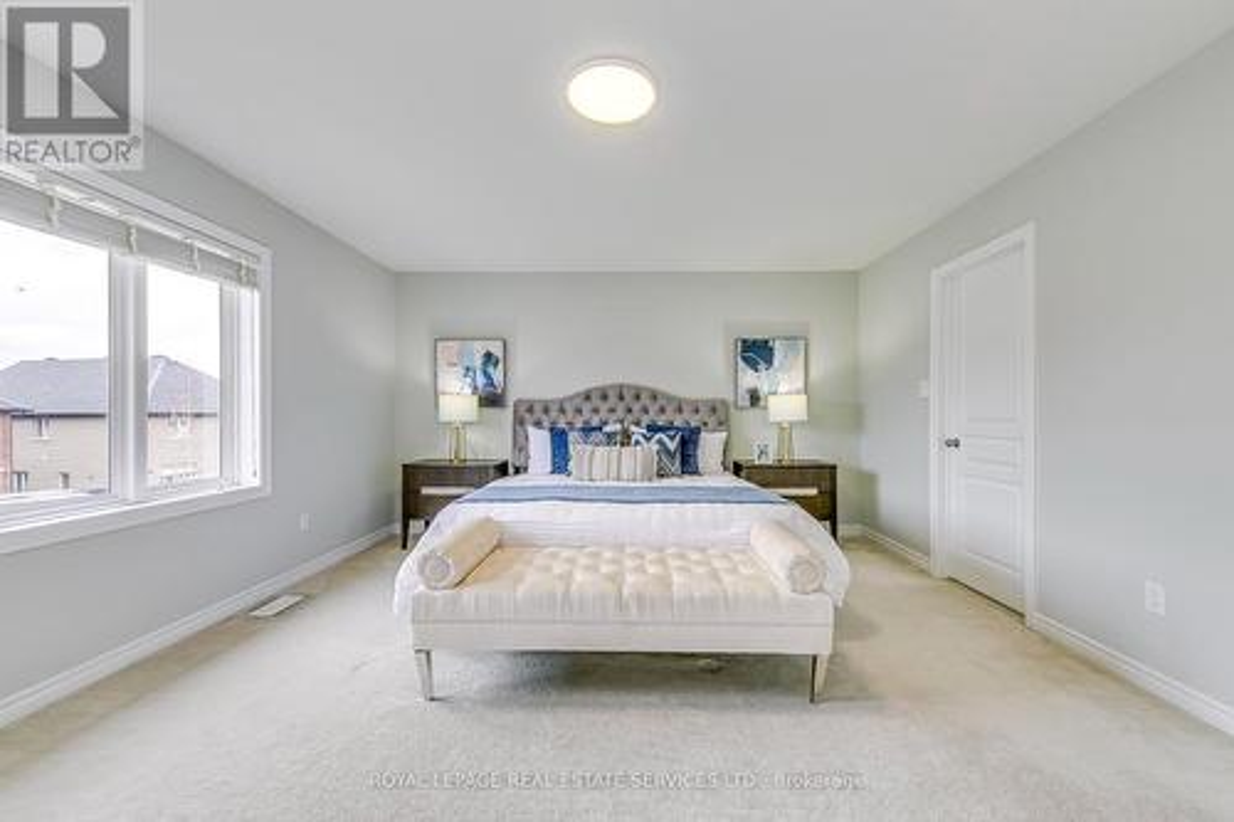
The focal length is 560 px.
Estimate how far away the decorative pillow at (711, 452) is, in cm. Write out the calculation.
Endpoints: (714, 430), (710, 475)
Real size ≈ 37.4 cm
Apparent size = √((714 - 710)² + (475 - 430)²) = 45 px
Distance = focal length × real size / apparent size = 560 × 37.4 / 45 = 465.4 cm
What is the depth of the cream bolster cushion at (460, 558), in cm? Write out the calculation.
Endpoints: (422, 584), (499, 523)
Real size ≈ 39.0 cm
Apparent size = √((499 - 422)² + (584 - 523)²) = 98 px
Distance = focal length × real size / apparent size = 560 × 39.0 / 98 = 222.9 cm
